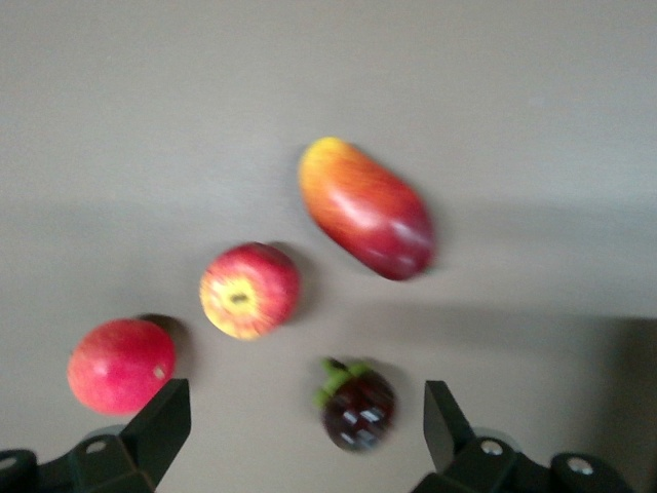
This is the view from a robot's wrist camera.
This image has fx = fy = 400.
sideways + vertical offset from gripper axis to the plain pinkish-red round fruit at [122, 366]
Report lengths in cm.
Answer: 15.0 cm left / 3.8 cm down
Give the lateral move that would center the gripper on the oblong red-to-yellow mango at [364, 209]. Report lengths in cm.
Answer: 3.2 cm right
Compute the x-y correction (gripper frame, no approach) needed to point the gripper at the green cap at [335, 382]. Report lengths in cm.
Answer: 1.3 cm right / 5.2 cm down
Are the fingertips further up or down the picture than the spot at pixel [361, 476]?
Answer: up
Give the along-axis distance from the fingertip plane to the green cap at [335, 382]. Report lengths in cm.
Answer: 13.9 cm
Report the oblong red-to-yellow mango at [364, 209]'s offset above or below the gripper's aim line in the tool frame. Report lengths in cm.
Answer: 8.1 cm up
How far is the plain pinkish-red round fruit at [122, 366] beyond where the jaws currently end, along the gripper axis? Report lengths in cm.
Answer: 13.5 cm
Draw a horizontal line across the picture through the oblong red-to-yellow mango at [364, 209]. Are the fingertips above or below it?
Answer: below
